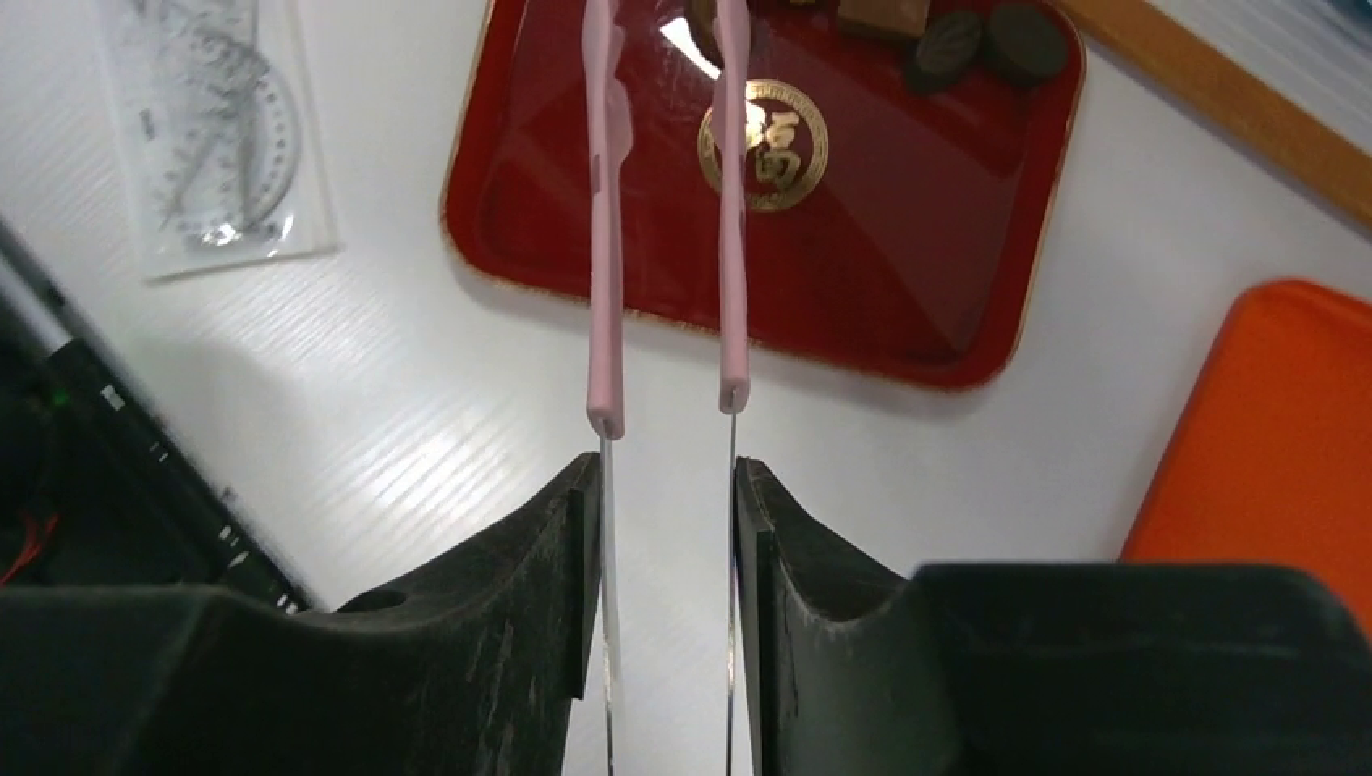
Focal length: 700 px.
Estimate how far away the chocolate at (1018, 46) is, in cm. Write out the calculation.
Actual size ≈ 3.3 cm
Edge pixels: (986, 46), (1067, 46)
Apparent size = 1067 − 986 = 81 px
Distance = focal length × actual size ÷ apparent size = 700 × 3.3 ÷ 81 = 28.5 cm
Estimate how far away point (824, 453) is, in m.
0.304
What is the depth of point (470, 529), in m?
0.300
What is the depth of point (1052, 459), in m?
0.307
